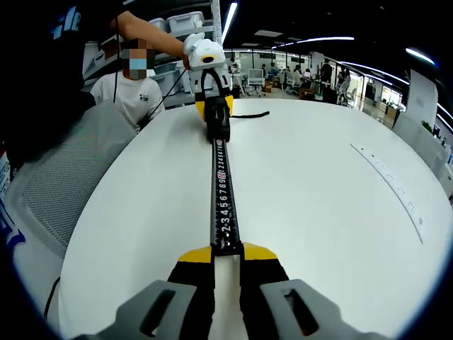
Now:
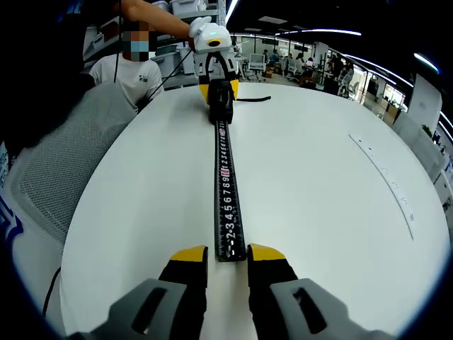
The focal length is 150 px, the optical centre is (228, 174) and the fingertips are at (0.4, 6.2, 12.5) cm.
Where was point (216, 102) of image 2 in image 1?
[212, 119]
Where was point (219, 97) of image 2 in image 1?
[214, 114]
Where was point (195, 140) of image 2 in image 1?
[193, 158]
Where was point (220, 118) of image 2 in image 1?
[217, 136]
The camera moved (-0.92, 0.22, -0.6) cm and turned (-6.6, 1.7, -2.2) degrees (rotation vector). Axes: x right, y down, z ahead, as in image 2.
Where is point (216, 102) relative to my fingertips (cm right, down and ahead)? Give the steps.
Match in image 1: (212, 119)
Lens distortion: small
Without the rotation = (212, 119) rotated by (6.6, -1.7, 2.2) degrees = (209, 97)
Disparity in x = 209 - 216 = -7 px, too small to triangulate
Estimated depth ~ 25.7 cm
Right of the camera ~ -2.4 cm
Down from the camera ~ -13.6 cm
Offset = (right, down, depth) - fingertips = (-2.4, -13.6, 25.7) - (0.4, 6.2, 12.5) = (-2.8, -19.8, 13.2) cm
Would the fingertips close on that exact spot? no
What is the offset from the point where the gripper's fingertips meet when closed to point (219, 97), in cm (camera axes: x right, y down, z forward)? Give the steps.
Match in image 1: (214, 114)
Lens distortion: small
Without the rotation = (214, 114) rotated by (6.6, -1.7, 2.2) degrees = (211, 92)
Disparity in x = 211 - 219 = -8 px, too small to triangulate
Estimated depth ~ 25.4 cm
Right of the camera ~ -1.8 cm
Down from the camera ~ -14.5 cm
Offset = (right, down, depth) - fingertips = (-1.8, -14.5, 25.4) - (0.4, 6.2, 12.5) = (-2.2, -20.7, 12.9) cm
Would the fingertips close on that exact spot? no
